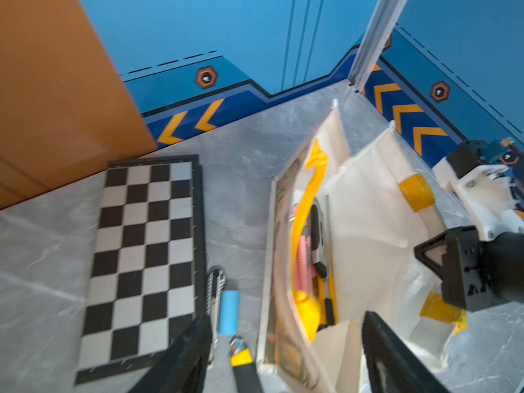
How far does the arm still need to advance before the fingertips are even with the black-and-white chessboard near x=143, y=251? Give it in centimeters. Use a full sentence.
The forward distance from the fingertips along the tool axis to the black-and-white chessboard near x=143, y=251 is 22.0 cm.
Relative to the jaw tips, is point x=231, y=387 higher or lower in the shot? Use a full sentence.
In the shot, point x=231, y=387 appears lower than the jaw tips.
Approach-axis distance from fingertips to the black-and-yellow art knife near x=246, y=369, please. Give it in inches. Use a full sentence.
The along-axis distance from the fingertips to the black-and-yellow art knife near x=246, y=369 works out to 5.2 in.
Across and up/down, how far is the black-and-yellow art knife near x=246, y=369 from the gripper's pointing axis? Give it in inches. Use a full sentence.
The alignment correction needed for the black-and-yellow art knife near x=246, y=369 in gripper coordinates is 2.5 in to the left and 11.1 in down.
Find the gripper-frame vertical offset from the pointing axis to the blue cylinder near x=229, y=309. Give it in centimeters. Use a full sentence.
For the arm to point straight at the blue cylinder near x=229, y=309, its up/down shift in the end effector's frame is 21.6 cm down.
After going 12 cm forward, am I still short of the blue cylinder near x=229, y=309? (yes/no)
Yes.
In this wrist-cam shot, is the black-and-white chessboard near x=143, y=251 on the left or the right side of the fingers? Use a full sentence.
To line up with the black-and-white chessboard near x=143, y=251, the gripper must shift left.
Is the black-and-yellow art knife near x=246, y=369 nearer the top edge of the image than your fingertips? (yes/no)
No.
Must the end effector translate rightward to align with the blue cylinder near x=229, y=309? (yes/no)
No.
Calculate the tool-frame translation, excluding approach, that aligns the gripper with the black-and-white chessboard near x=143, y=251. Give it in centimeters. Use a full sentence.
In the gripper's frame, pointing the fingers straight at the black-and-white chessboard near x=143, y=251 calls for a shift of 23.1 cm to the left and 14.5 cm down.
